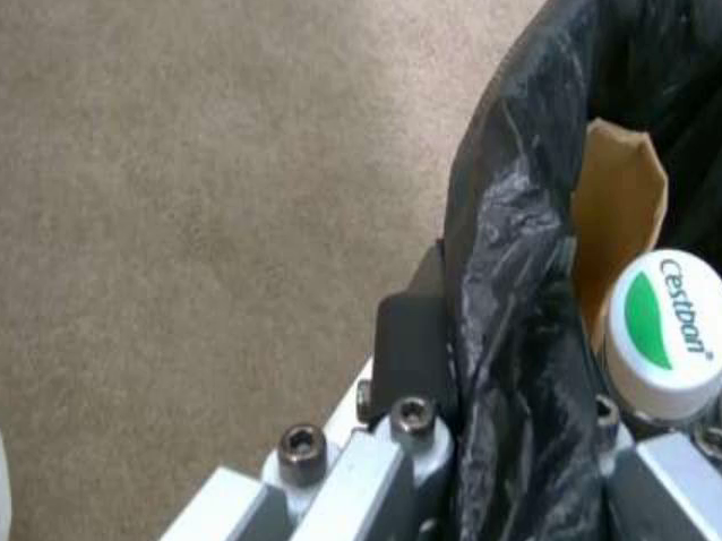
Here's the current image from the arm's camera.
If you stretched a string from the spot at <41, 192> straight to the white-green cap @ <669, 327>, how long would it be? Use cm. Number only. 50.1
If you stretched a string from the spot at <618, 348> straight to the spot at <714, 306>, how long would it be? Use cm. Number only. 2.3
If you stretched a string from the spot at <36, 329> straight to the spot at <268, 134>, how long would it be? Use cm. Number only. 26.5
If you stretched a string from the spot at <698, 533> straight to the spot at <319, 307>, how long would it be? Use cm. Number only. 45.9
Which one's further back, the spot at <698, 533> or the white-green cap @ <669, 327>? white-green cap @ <669, 327>
